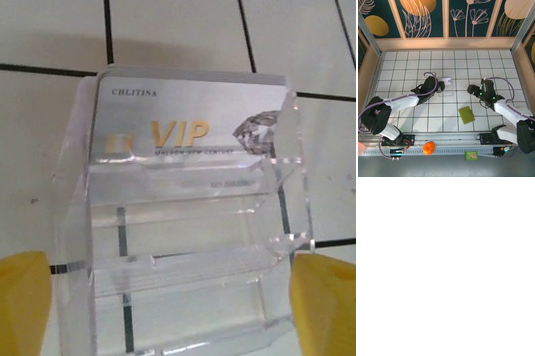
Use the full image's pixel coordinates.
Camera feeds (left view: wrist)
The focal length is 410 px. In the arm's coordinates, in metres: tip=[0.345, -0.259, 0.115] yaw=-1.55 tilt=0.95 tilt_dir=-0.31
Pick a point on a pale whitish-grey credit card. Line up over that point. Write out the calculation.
Pale whitish-grey credit card: at (186, 131)
Where the gripper would land: (96, 284)
Offset right in the picture ≈ 0.031 m
Offset up in the picture ≈ 0.060 m
Picture right, in the arm's axes = (cos(yaw), sin(yaw)) = (cos(-1.55), sin(-1.55)) = (0.021, -1.000)
Picture up, in the arm's axes = (-sin(yaw), cos(yaw)) = (1.000, 0.021)
Move = offset right × picture right + offset up × picture up = 0.031 × (0.021, -1.000) + 0.060 × (1.000, 0.021) = (0.061, -0.030) m
Target = tip + move = (0.345, -0.259) + (0.061, -0.030) = (0.406, -0.289) m
Distance to move = √(0.061² + (-0.030)²) = 0.068 m
Lined up already (within 0.02 m)? 0.068 ≥ 0.02, so no
